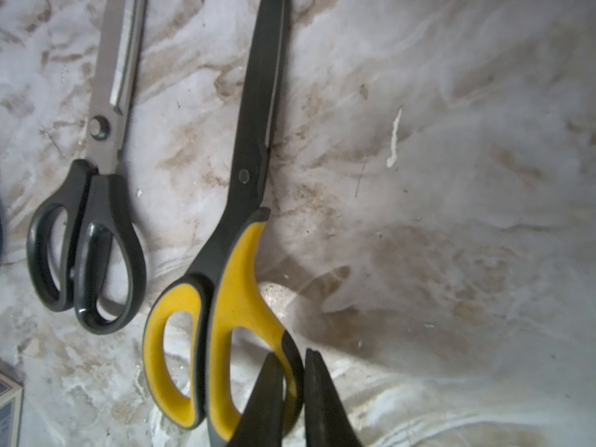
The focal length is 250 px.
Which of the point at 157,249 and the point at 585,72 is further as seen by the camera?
the point at 157,249

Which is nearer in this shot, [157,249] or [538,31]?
[538,31]

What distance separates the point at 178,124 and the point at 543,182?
0.14 meters

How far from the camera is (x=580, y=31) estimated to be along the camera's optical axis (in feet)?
0.24

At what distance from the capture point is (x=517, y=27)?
0.252 ft

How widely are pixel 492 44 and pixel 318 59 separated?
0.179 feet

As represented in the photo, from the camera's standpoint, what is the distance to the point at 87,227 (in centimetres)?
11.0

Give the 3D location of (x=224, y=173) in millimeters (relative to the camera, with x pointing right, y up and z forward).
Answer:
(-31, 19, 104)

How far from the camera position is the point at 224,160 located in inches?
4.07

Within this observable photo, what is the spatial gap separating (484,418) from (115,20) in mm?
209

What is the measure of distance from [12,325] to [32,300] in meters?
0.03

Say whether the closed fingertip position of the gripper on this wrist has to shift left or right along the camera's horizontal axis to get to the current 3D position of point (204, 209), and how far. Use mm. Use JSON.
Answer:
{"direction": "left", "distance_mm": 40}

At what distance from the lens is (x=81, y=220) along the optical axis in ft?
0.37

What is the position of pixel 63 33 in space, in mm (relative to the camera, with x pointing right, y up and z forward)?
(-103, 78, 108)

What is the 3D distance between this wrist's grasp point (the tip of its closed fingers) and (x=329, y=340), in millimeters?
20

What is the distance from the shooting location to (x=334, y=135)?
9.3cm

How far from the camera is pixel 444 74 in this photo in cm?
8.3

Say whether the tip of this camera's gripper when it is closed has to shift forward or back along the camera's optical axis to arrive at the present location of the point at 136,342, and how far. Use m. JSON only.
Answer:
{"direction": "forward", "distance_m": 0.036}

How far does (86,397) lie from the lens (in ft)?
0.48

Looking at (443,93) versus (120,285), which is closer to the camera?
(443,93)

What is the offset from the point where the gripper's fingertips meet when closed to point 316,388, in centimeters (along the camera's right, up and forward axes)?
(0.6, 0.5, -2.2)

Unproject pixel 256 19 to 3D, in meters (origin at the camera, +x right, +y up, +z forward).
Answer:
(-0.015, 0.070, 0.091)

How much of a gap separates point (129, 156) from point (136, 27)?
1.90 inches

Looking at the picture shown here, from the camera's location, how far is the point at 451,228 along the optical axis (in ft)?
0.30

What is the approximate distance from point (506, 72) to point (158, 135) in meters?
0.13
